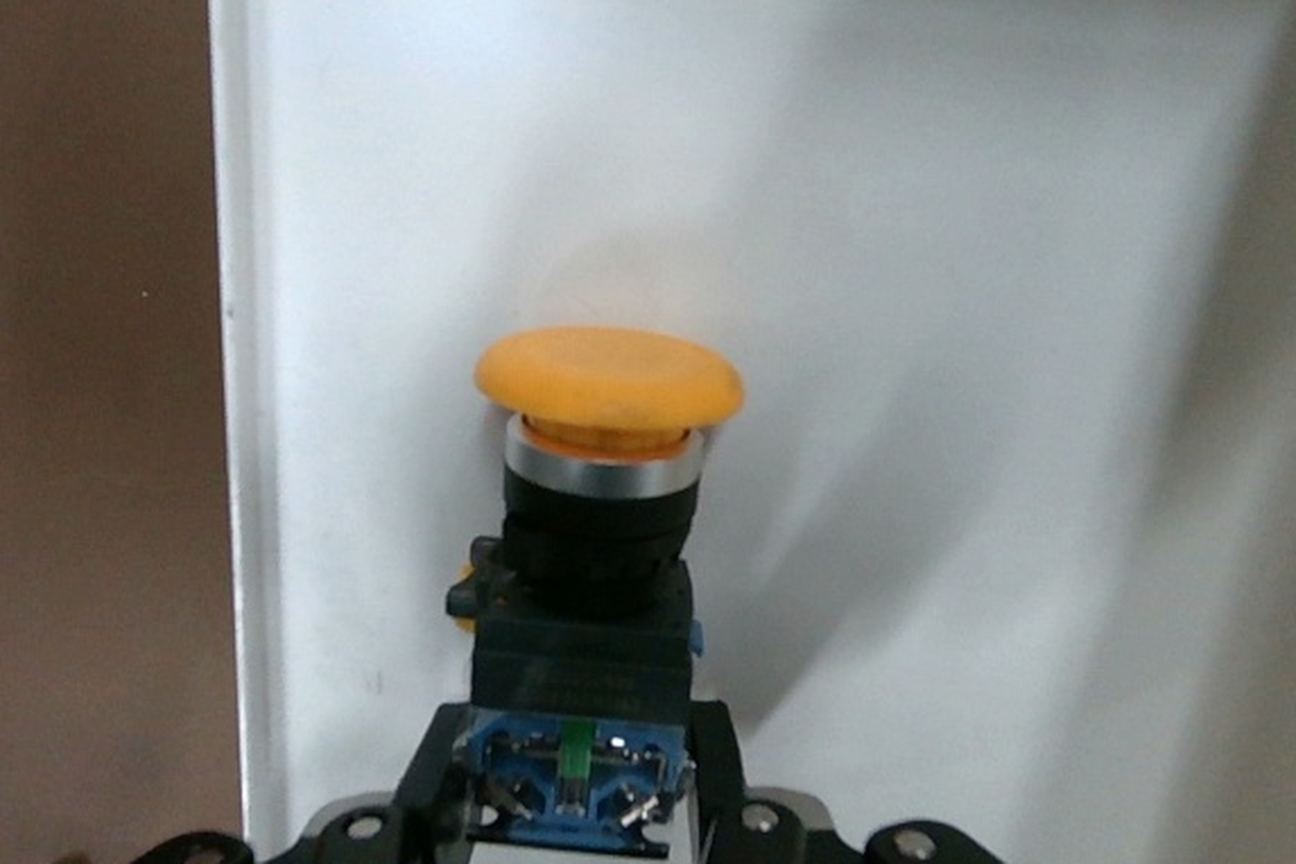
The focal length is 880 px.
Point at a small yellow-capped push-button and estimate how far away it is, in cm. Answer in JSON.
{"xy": [605, 390], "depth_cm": 12.4}
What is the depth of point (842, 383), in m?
0.148
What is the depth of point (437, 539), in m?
0.153
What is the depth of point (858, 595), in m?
0.160
